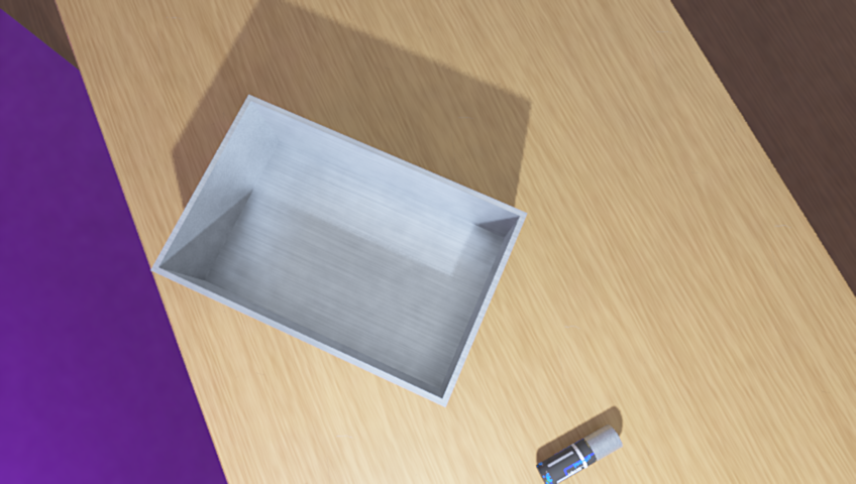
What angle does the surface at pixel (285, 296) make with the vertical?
90°
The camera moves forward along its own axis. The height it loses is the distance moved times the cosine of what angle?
11°
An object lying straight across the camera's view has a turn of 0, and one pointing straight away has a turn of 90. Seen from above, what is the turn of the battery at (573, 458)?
27°
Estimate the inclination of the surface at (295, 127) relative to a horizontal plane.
90°
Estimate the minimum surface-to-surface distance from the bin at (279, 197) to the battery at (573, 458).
9 centimeters
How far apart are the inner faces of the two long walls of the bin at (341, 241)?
13 centimeters
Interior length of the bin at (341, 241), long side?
21 centimeters
